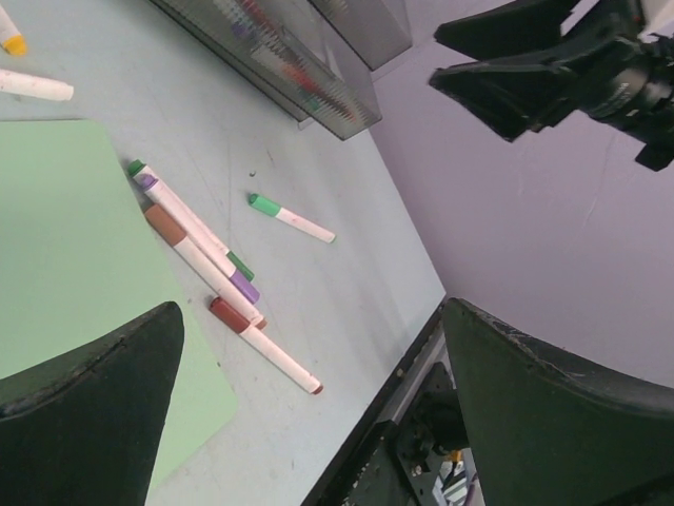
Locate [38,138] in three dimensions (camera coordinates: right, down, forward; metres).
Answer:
(-0.176, -0.067, 0.257)

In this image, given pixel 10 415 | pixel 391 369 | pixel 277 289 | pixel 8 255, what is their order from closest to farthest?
pixel 10 415 → pixel 8 255 → pixel 277 289 → pixel 391 369

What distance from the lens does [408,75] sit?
0.745 m

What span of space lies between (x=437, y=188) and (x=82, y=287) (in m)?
0.622

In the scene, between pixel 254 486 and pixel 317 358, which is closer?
pixel 254 486

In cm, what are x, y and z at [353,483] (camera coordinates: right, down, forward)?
(1.3, 19.2, 37.7)

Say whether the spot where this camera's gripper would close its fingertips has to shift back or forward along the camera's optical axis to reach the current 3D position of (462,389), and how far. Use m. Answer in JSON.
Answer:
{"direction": "back", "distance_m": 0.018}

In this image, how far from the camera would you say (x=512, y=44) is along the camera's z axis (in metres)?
0.365

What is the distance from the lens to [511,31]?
0.356 meters

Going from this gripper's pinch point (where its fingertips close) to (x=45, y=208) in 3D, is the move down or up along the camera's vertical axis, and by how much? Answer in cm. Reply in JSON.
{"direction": "up", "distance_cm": 4.3}

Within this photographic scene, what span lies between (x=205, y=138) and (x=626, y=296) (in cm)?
64.8

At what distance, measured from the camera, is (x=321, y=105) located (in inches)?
17.43

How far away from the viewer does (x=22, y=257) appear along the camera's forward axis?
22.5 centimetres

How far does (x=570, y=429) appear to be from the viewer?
0.077 metres

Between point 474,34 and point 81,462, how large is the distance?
384 mm

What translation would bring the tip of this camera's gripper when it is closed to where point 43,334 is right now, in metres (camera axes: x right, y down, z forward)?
(-0.140, 0.023, 0.071)

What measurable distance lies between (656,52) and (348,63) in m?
0.266

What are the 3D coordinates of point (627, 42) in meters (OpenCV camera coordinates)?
(0.175, -0.127, 0.280)

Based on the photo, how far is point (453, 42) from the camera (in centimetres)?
36.9

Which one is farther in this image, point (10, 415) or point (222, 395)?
point (222, 395)

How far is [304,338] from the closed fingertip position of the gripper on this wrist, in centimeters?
25.7

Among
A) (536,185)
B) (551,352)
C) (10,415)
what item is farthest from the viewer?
(536,185)

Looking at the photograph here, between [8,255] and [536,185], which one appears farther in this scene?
[536,185]

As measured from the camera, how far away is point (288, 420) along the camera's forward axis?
0.345 metres

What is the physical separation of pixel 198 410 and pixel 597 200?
64.1 centimetres

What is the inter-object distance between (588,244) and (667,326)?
6.34 inches

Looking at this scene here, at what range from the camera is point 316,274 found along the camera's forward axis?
456 mm
